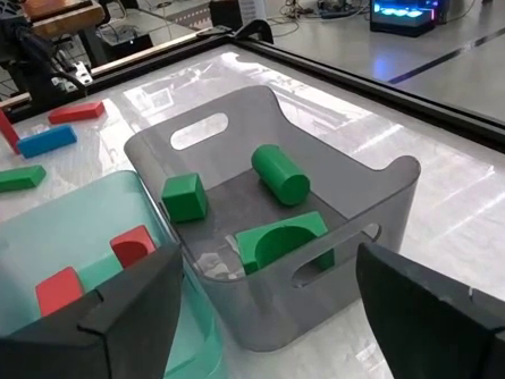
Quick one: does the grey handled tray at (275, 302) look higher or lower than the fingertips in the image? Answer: Lower
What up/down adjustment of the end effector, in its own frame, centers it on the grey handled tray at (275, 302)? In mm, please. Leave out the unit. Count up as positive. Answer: -64
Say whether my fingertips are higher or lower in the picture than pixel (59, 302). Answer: Higher
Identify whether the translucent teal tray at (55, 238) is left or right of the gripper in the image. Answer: left
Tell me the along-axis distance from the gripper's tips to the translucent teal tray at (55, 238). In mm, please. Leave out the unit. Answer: 164
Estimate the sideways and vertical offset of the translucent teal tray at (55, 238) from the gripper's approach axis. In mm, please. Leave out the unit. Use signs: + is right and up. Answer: [-157, -81]
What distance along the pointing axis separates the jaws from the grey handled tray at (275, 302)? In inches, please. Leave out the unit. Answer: 2.5
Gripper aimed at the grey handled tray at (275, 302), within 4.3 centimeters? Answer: No
